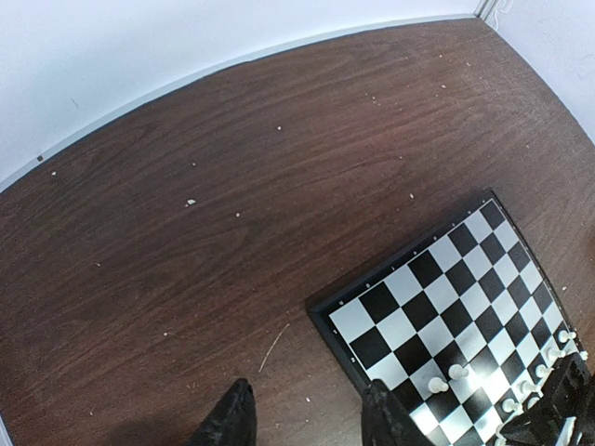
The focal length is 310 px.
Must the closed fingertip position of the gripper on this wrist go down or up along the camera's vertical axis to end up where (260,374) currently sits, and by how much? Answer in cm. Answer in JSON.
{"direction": "down", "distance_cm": 8.3}

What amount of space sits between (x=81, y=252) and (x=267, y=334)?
230 mm

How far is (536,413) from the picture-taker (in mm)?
163

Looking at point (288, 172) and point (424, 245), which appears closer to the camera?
point (424, 245)

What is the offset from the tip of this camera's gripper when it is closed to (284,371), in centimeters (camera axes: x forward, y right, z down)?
(18.6, -2.1, 8.0)

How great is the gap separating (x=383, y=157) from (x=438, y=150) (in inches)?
3.32

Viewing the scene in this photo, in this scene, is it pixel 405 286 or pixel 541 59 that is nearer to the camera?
pixel 405 286

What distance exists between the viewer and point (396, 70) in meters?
0.429

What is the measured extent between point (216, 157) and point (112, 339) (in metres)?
0.232

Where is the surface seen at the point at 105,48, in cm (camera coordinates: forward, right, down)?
(28.3, -24.4, -22.4)

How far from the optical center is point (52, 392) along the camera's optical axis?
236 mm

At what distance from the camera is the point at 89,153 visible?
333mm

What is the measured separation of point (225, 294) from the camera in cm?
29.8

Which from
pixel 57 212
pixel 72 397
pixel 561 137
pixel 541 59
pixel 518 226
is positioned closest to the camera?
pixel 72 397

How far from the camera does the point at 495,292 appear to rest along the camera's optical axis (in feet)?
1.010

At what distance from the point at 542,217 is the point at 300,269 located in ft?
1.190

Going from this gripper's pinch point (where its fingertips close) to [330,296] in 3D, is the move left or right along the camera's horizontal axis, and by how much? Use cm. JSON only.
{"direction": "right", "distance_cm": 2.2}

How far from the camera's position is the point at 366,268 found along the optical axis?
0.321 m

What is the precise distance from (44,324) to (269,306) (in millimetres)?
266

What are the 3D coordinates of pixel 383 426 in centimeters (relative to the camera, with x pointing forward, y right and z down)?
(6.4, 1.9, 4.7)

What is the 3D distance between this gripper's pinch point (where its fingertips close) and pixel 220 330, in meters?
0.214

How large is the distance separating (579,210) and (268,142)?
51.2 centimetres

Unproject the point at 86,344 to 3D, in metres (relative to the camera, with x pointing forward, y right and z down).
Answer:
(0.262, -0.231, 0.118)

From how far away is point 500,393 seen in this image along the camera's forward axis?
0.884ft

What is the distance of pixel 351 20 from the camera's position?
1.489 feet

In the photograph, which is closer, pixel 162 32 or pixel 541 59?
pixel 162 32

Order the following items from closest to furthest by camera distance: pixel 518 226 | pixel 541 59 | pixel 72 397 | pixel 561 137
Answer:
1. pixel 72 397
2. pixel 518 226
3. pixel 561 137
4. pixel 541 59
